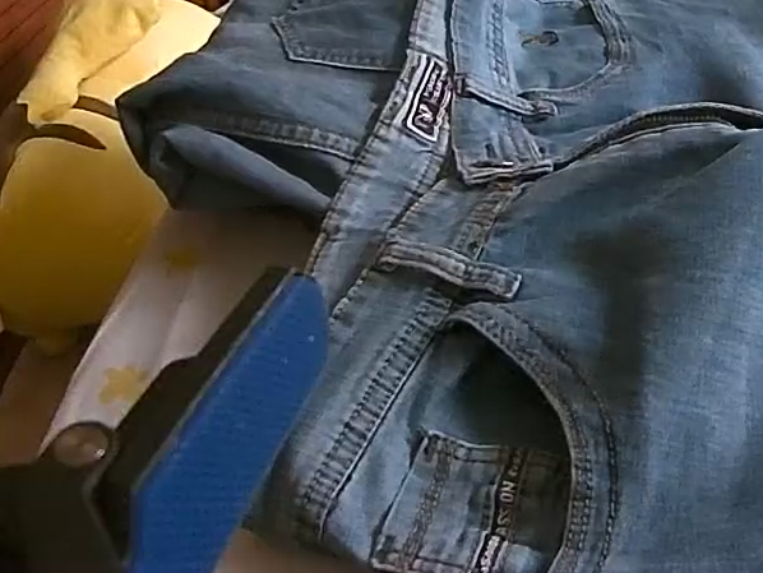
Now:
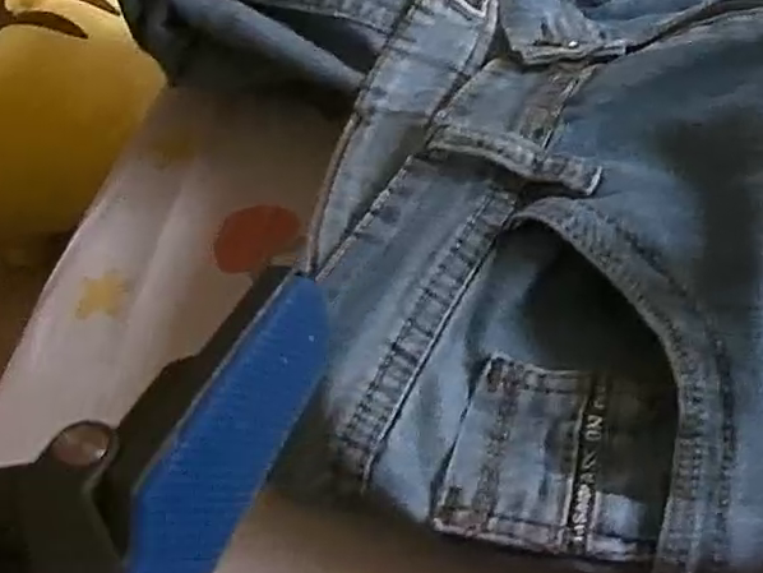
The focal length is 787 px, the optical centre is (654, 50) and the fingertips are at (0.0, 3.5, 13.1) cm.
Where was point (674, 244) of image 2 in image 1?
[579, 339]
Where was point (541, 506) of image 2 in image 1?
[457, 551]
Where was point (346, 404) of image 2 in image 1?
[307, 470]
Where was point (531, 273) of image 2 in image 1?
[462, 365]
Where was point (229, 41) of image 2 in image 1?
[217, 173]
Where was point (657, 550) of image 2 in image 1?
out of view
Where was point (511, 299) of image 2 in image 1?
[445, 386]
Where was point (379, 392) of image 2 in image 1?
[334, 461]
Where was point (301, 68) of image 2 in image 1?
[278, 194]
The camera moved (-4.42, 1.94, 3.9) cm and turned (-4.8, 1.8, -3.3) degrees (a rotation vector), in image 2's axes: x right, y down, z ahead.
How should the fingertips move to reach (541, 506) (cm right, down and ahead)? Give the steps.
Same point in image 1: (457, 551)
Lens distortion: too large to triangulate
Estimated depth: about 15.9 cm
Right of the camera: about -2.6 cm
Down from the camera: about 10.6 cm
Offset = (right, down, depth) - fingertips = (-2.6, 10.6, 15.9) - (0.0, 3.5, 13.1) = (-2.6, 7.1, 2.8) cm
Between the fingers? no
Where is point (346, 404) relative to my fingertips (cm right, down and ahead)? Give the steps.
Same point in image 1: (307, 470)
Lens distortion: too large to triangulate
Estimated depth: about 16.6 cm
Right of the camera: about -7.5 cm
Down from the camera: about 8.6 cm
Offset = (right, down, depth) - fingertips = (-7.5, 8.6, 16.6) - (0.0, 3.5, 13.1) = (-7.5, 5.1, 3.5) cm
Between the fingers? no
